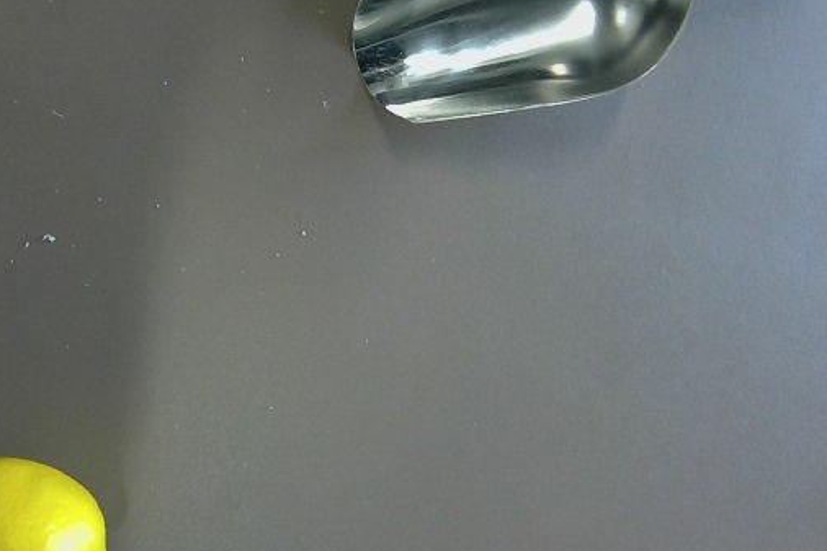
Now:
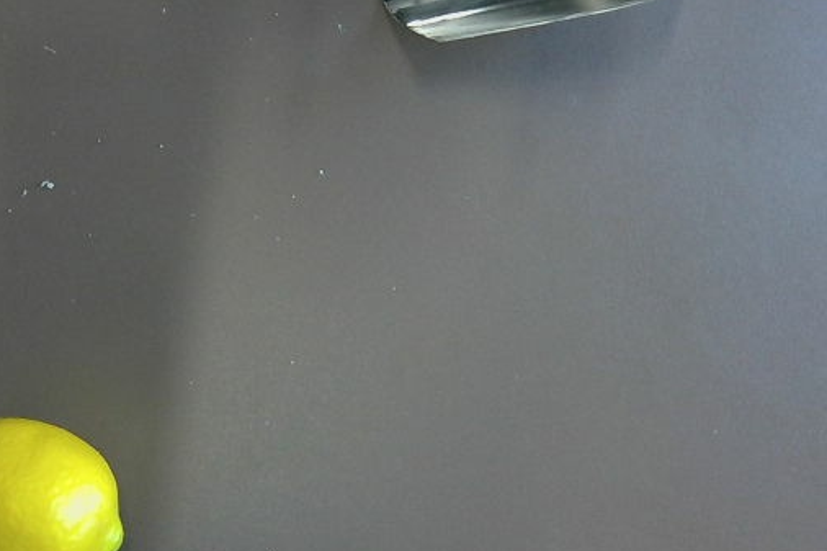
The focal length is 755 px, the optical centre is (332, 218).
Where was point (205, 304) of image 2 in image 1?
[192, 353]
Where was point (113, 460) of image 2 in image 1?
[101, 498]
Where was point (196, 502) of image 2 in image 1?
[176, 539]
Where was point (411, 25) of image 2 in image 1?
[388, 106]
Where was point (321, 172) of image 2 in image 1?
[303, 233]
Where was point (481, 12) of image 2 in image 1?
[449, 98]
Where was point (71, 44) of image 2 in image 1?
[77, 110]
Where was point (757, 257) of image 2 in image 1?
[688, 319]
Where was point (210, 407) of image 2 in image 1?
[192, 449]
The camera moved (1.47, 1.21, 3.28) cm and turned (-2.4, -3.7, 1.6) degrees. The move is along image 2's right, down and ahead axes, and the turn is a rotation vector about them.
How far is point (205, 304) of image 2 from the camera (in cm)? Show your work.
Same point in image 1: (192, 353)
Lens distortion: small
With the camera's turn undone = (192, 353) rotated by (2.4, 3.7, -1.6) degrees = (246, 323)
Parallax in x = 246 - 205 = 41 px
Pixels from centre = 246 - 332 = -86 px
Depth = (focal length × move right - pixels from centre × move ahead) / parallax = (755 × 1.47 - (-86) × 3.28) / 41 = (1109.85 - (-282.08)) / 41 = 1391.93 / 41 = 33.9 cm
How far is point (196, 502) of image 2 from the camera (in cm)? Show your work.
Same point in image 1: (176, 539)
Lens distortion: small
With the camera's turn undone = (176, 539) rotated by (2.4, 3.7, -1.6) degrees = (237, 503)
Parallax in x = 237 - 196 = 41 px
Pixels from centre = 237 - 332 = -95 px
Depth = (focal length × move right - pixels from centre × move ahead) / parallax = (755 × 1.47 - (-95) × 3.28) / 41 = (1109.85 - (-311.6)) / 41 = 1421.45 / 41 = 34.7 cm
